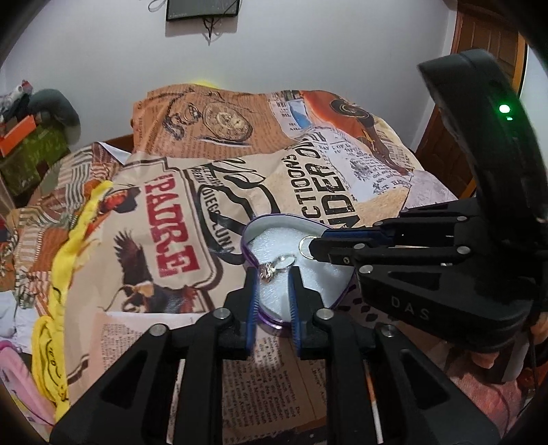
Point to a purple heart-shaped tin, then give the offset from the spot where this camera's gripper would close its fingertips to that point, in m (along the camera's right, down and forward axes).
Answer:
(252, 224), offset (-0.019, -0.031, 0.050)

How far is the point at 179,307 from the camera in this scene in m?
0.141

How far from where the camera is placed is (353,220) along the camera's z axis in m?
0.237

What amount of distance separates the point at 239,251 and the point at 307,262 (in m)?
0.068

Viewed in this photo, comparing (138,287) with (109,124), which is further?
(109,124)

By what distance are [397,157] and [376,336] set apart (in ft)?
1.908

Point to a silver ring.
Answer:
(276, 265)

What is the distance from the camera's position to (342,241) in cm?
13.4

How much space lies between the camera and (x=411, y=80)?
1.247 m

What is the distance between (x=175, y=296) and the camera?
146 mm

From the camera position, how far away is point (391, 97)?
1.375m

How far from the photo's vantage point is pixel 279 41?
3.061 ft

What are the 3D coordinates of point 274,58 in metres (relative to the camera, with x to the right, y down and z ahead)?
(-0.003, -1.002, 1.014)

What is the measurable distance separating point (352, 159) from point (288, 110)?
0.415 m

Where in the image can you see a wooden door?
[493,40]

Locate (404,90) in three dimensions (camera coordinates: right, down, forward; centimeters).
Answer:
(114.4, -114.4, 133.0)

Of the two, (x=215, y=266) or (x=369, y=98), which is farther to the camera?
(x=369, y=98)

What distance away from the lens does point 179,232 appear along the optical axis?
18.7cm

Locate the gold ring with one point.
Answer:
(307, 244)

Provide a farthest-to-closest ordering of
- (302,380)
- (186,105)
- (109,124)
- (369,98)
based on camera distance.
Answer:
1. (369,98)
2. (109,124)
3. (186,105)
4. (302,380)

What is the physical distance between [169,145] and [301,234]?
13.10 inches
